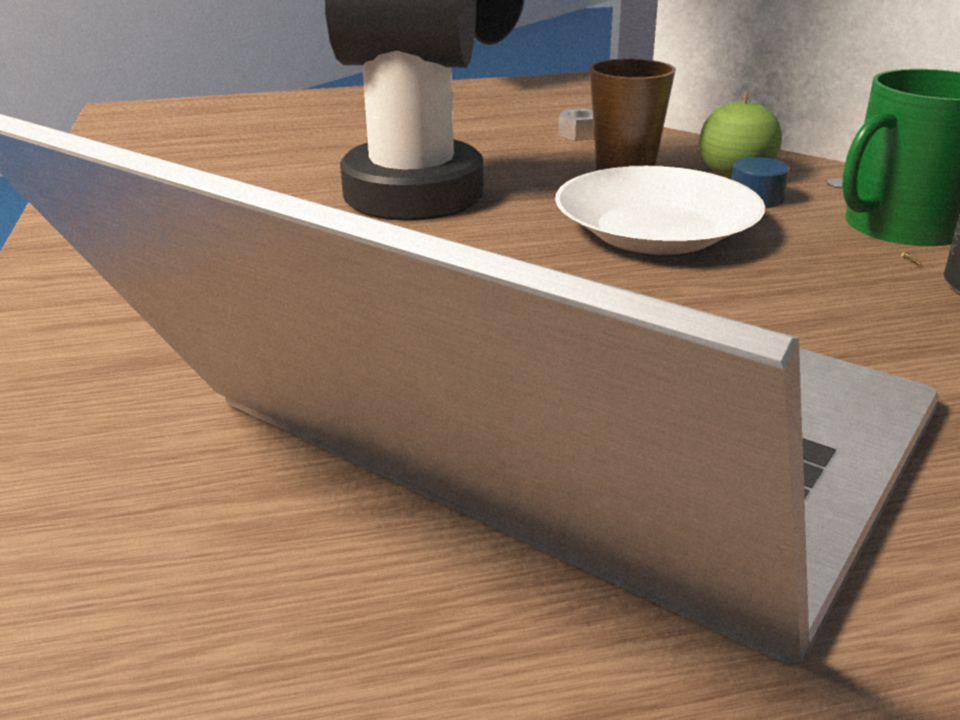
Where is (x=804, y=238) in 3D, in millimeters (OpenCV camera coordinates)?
(243, -91, 688)

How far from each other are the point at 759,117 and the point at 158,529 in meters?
0.58

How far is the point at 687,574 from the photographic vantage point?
1.055 ft

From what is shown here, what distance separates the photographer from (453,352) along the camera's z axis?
10.52 inches

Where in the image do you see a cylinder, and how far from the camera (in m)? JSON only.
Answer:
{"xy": [763, 178], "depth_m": 0.727}

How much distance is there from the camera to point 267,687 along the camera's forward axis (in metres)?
0.34

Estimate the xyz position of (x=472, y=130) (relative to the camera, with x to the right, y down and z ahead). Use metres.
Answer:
(-0.008, -0.233, 0.934)

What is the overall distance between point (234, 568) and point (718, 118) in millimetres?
569

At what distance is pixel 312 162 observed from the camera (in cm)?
85.2

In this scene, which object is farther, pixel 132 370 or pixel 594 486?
pixel 132 370

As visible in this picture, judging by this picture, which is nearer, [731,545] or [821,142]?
[731,545]

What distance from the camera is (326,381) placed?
36.4 centimetres

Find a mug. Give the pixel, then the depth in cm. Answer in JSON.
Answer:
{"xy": [907, 159], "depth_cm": 64.9}

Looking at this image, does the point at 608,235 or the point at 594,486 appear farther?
the point at 608,235

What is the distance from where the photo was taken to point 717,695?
33.2cm

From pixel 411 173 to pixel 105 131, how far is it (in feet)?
1.35

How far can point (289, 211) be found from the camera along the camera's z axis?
25.3cm

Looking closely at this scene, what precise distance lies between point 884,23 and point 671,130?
0.722 ft

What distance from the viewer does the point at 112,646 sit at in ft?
1.16
